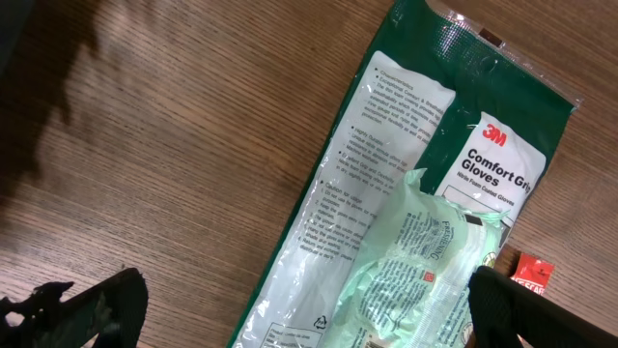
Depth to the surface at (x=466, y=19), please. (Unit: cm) About 18.4 centimeters.
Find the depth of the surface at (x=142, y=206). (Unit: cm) About 17.1 centimeters.
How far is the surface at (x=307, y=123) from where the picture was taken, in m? About 0.178 meters.
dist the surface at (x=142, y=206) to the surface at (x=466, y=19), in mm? About 215 millimeters.
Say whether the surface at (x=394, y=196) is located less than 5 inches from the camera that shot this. Nope.
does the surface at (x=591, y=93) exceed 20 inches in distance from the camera Nope.
